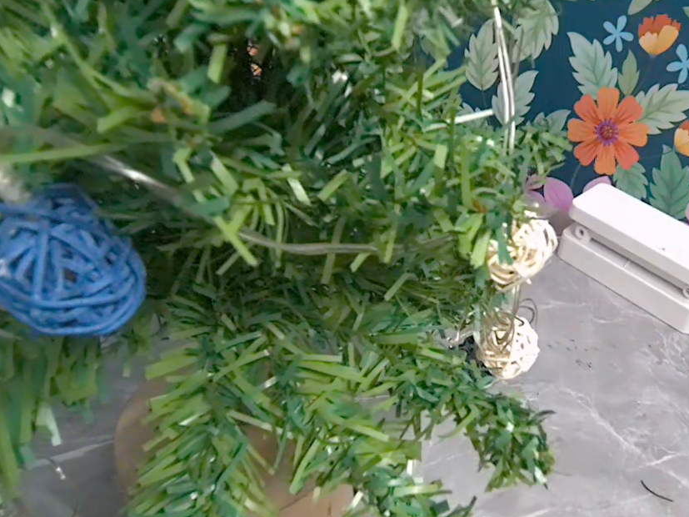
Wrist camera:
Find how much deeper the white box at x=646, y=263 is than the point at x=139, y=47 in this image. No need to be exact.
31 centimetres farther.
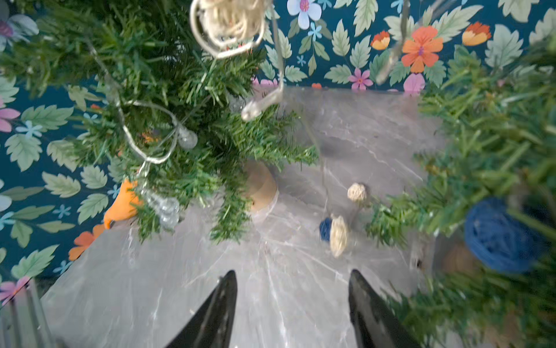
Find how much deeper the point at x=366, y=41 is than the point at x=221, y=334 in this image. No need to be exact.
35 centimetres farther.
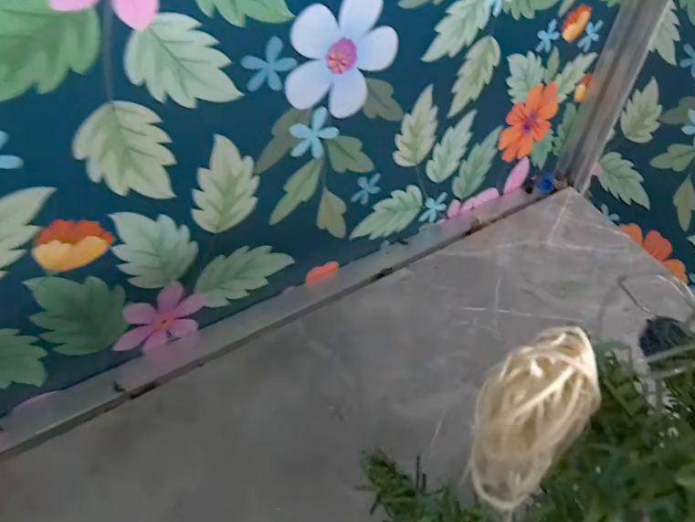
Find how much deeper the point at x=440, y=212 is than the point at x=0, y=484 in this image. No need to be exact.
20 centimetres farther.
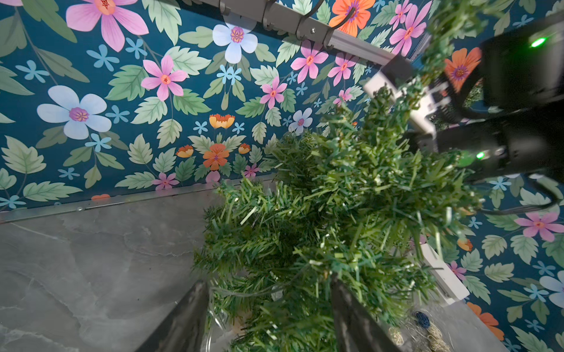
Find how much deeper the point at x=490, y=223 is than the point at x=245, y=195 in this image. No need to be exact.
43 centimetres farther.
